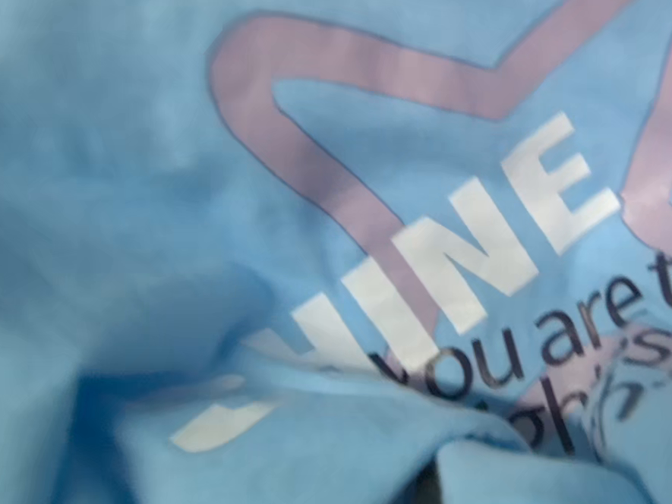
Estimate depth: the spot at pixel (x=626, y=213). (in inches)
3.9

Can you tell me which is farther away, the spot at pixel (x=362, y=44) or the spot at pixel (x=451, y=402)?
spot at pixel (x=451, y=402)

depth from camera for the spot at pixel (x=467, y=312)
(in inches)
4.5

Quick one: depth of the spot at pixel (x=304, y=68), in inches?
3.7

